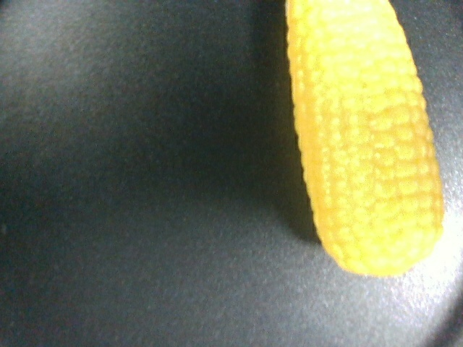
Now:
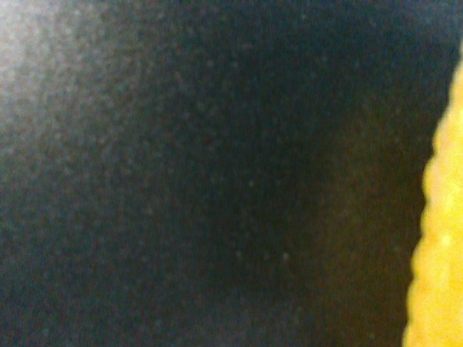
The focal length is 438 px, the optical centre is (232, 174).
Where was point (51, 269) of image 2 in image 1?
[173, 85]
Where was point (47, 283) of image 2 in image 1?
[171, 91]
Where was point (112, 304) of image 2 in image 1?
[199, 102]
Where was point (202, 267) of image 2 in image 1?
[240, 87]
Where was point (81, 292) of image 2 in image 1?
[186, 96]
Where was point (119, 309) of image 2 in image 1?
[202, 104]
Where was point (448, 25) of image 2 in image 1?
out of view
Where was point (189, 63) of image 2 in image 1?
out of view
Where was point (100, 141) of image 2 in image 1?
[197, 29]
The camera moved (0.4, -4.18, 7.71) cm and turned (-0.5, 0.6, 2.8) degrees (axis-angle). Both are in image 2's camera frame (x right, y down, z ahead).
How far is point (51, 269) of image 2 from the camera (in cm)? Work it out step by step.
In image 1: (173, 85)
Lens distortion: small
Without the rotation = (173, 85) rotated by (0.5, -0.6, -2.8) degrees = (164, 84)
Parallax in y = 84 - 269 = -185 px
Pixels from centre = 84 - 174 = -90 px
Depth = (focal length * move down - pixels from centre * move ahead) / parallax = (438 * (-4.18) - (-90) * 7.71) / (-185) = (-1830.84 - (-693.9)) / (-185) = -1136.94 / (-185) = 6.1 cm
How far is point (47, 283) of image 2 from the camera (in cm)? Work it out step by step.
In image 1: (171, 91)
Lens distortion: small
Without the rotation = (171, 91) rotated by (0.5, -0.6, -2.8) degrees = (162, 90)
Parallax in y = 90 - 283 = -193 px
Pixels from centre = 90 - 174 = -84 px
Depth = (focal length * move down - pixels from centre * move ahead) / parallax = (438 * (-4.18) - (-84) * 7.71) / (-193) = (-1830.84 - (-647.64)) / (-193) = -1183.2 / (-193) = 6.1 cm
